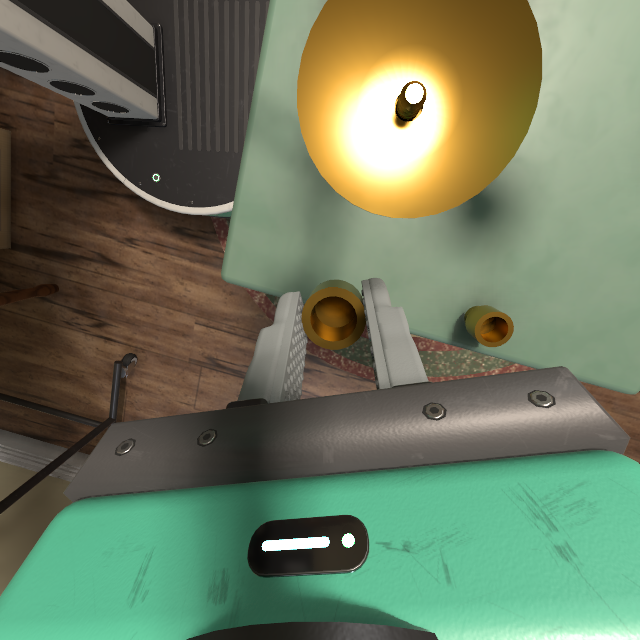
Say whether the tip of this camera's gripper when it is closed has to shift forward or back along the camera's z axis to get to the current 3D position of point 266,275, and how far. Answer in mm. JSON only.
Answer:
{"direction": "forward", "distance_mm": 138}

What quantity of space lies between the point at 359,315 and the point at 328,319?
1.10 inches

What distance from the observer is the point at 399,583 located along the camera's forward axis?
0.046 m

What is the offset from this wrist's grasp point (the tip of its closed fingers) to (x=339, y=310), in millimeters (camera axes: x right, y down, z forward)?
(3, 4, 6)

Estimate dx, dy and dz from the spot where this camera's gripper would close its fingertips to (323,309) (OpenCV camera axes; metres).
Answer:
(-0.005, 0.003, 0.006)

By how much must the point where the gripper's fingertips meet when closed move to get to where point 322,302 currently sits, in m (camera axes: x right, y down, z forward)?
(-0.006, -0.001, 0.005)

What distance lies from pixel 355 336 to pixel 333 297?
2.8 centimetres

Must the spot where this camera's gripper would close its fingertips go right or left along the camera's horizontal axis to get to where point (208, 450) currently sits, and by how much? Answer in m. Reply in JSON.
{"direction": "left", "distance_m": 0.031}

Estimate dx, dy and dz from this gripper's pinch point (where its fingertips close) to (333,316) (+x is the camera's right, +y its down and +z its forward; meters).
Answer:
(0.000, 0.007, 0.007)

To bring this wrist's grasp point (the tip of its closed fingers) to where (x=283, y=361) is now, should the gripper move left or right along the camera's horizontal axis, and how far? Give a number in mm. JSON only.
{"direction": "left", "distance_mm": 20}

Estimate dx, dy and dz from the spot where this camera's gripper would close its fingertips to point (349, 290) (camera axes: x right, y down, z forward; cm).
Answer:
(0.6, -0.5, -1.7)

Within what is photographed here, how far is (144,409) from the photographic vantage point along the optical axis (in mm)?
1300

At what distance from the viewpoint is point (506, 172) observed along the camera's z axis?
0.866ft

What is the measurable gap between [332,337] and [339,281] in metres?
0.027

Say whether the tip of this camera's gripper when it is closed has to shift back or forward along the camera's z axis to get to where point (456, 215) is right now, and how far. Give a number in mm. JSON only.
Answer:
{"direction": "forward", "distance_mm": 111}

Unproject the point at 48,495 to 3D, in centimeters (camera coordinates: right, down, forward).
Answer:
(-97.0, 62.7, 119.3)

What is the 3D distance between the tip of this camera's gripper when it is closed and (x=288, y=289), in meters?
0.146

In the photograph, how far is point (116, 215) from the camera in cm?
111.0

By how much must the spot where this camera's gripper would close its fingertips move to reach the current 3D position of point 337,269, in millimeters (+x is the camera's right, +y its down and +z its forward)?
(9, -36, 131)

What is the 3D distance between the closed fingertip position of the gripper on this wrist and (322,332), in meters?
0.016
